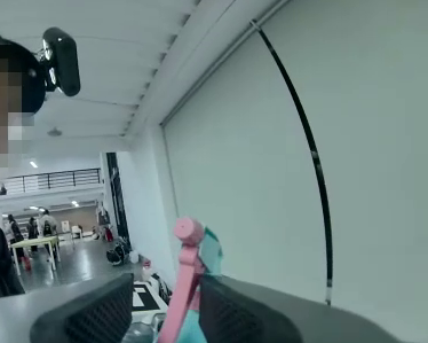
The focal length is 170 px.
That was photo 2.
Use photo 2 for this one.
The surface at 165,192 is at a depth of 8 feet.
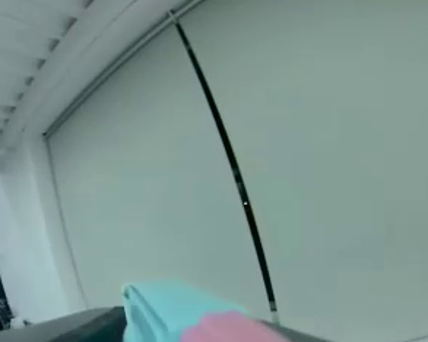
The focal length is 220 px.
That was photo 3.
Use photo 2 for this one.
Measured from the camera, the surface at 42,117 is 5 feet away.
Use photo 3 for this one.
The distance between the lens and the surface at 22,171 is 6 feet.
